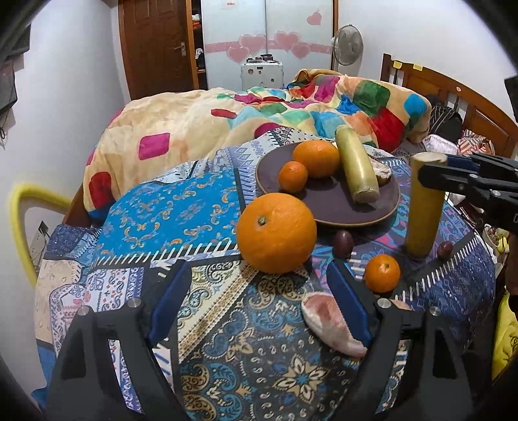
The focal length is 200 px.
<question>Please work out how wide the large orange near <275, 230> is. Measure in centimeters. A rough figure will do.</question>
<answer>6cm</answer>
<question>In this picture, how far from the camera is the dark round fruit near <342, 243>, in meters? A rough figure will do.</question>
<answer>0.17m</answer>
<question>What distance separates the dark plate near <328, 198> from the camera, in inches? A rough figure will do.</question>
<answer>9in</answer>
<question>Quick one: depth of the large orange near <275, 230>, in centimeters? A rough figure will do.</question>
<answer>14cm</answer>
